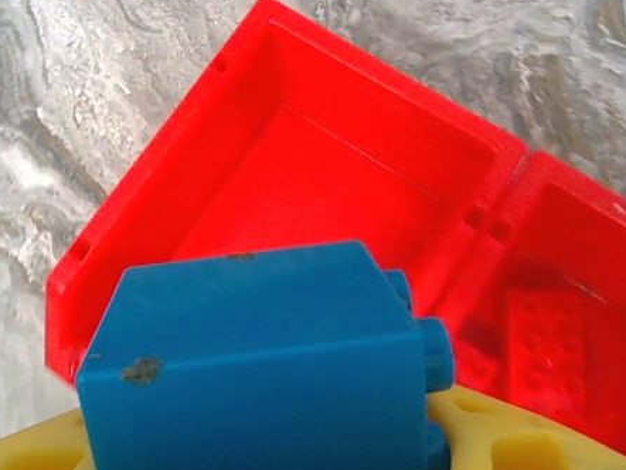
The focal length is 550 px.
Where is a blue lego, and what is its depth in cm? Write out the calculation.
Location: (255, 405)
Edges: (78, 393), (429, 393)
Apparent span = 429 - 78 = 351 px
Physical span ≈ 4.0 cm
Distance = focal length * physical span / apparent span = 550 * 4.0 / 351 = 6.3 cm
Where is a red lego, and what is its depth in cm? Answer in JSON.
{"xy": [547, 348], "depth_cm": 23.7}
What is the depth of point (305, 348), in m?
0.062
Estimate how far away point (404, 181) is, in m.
0.278
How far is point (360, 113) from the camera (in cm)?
24.3
